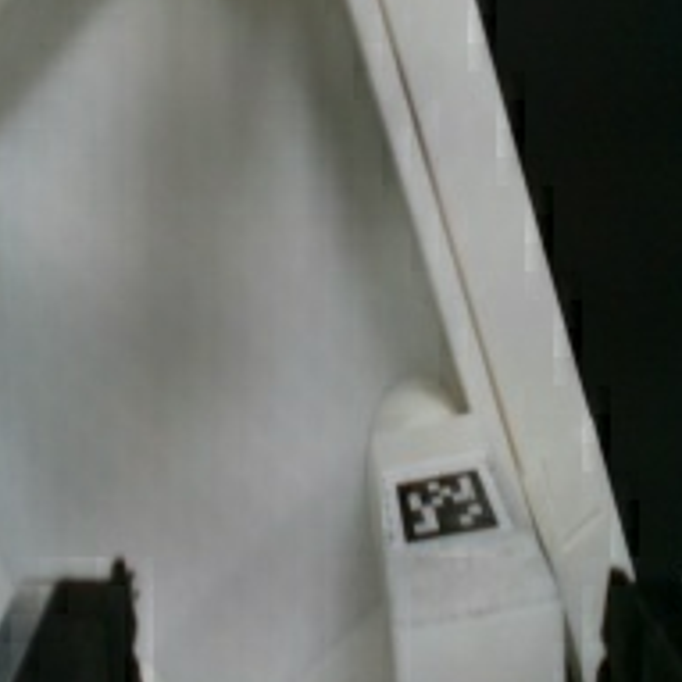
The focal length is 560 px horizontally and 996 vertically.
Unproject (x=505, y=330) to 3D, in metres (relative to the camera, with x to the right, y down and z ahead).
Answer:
(0.045, -0.002, 0.157)

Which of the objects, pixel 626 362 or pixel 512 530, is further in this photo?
pixel 626 362

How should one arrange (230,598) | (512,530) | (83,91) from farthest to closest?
(230,598) → (83,91) → (512,530)

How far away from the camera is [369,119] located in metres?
0.173

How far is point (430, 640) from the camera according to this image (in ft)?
0.349

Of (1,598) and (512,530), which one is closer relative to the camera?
(512,530)

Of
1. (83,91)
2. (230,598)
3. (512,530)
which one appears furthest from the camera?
(230,598)

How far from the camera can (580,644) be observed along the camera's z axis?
17.0cm

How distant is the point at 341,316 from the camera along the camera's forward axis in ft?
0.597

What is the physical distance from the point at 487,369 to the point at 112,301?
0.118 m

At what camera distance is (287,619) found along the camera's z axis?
0.196 meters

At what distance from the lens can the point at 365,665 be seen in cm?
17.7

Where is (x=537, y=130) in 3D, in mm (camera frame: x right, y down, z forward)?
(62, -37, 178)

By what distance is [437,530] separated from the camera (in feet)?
0.414

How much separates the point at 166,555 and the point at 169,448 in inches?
0.85

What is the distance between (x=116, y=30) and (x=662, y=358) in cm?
18.4

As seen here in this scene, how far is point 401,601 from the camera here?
0.111 metres

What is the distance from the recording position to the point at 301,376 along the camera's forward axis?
185mm

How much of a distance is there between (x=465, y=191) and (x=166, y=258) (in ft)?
0.309

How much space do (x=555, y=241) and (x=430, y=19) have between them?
0.214ft

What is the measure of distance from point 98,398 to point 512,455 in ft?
0.431

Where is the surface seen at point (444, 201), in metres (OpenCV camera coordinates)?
(0.028, -0.021, 0.152)

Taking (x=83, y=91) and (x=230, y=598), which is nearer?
(x=83, y=91)
